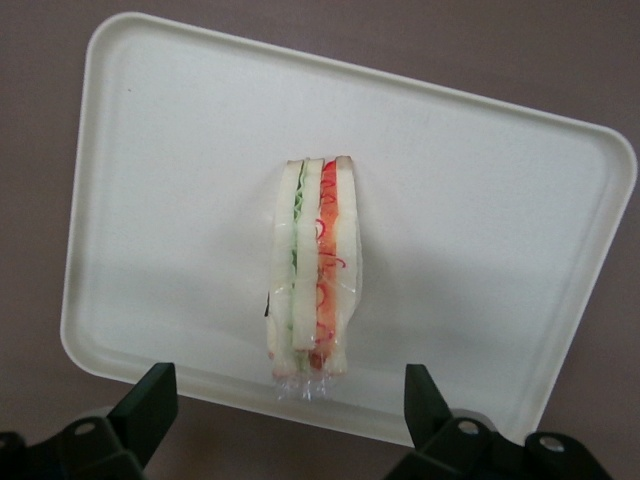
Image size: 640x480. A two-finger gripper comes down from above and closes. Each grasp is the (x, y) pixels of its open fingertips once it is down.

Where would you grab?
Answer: [[251, 274], [375, 276]]

